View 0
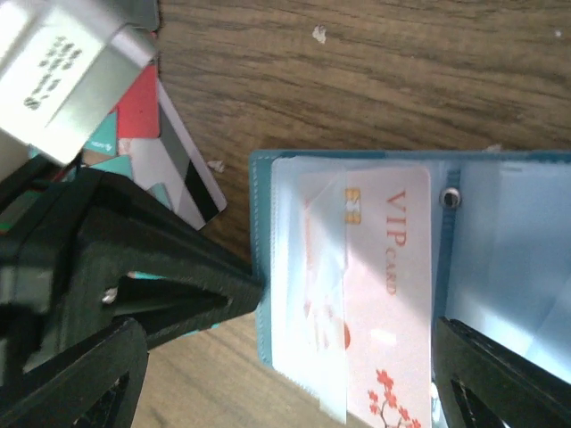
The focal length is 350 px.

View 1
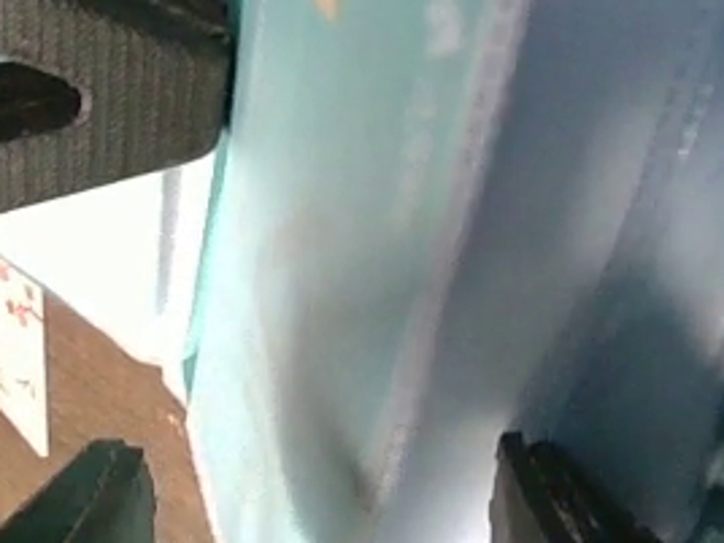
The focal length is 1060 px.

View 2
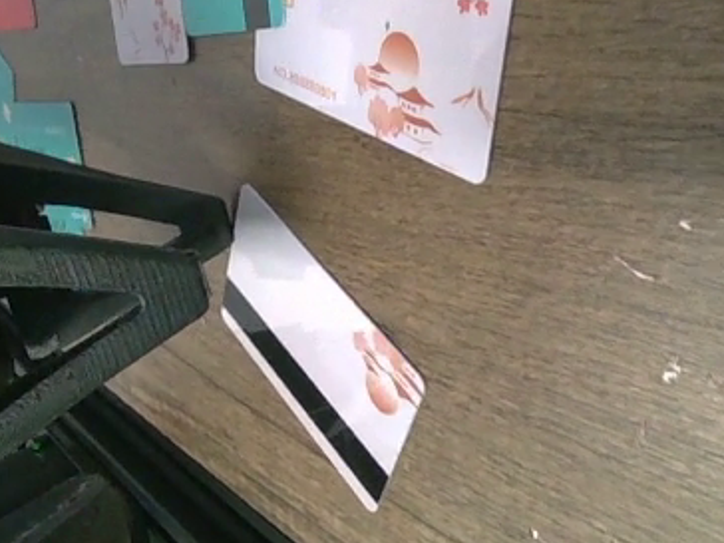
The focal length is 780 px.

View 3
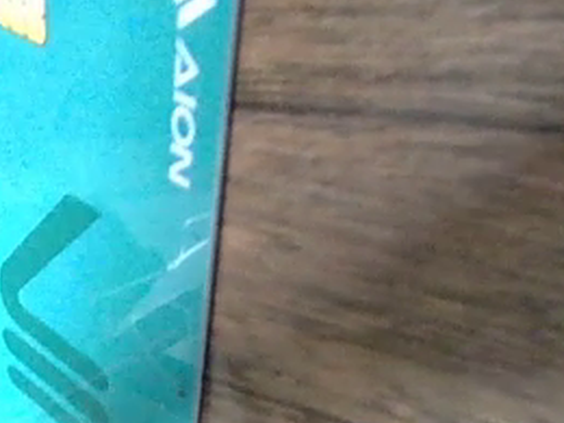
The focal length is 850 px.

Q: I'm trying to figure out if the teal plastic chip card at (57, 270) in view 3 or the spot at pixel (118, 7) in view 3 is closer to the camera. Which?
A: the spot at pixel (118, 7) in view 3
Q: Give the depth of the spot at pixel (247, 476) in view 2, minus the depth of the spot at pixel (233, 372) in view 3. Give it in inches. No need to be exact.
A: 8 inches
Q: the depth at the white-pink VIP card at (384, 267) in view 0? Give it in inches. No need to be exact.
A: 4 inches
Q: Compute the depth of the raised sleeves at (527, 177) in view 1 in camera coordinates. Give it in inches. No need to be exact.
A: 3 inches
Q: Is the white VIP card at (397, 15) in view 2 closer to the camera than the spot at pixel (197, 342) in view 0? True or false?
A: true
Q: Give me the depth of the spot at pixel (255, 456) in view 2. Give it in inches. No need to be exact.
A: 11 inches
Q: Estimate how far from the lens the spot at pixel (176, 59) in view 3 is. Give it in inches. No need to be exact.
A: 3 inches
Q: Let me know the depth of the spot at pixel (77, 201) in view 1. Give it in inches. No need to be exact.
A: 6 inches
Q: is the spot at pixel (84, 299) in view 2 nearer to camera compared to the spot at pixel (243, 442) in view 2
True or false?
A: true
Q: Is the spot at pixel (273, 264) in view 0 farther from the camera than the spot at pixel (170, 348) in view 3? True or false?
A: true
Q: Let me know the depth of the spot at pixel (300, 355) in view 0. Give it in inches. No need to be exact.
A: 6 inches
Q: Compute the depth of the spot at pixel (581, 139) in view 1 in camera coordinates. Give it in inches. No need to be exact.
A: 3 inches
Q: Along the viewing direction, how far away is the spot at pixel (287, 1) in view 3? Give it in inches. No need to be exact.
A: 2 inches
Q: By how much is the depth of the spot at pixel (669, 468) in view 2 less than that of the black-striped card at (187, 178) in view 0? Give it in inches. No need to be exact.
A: 2 inches
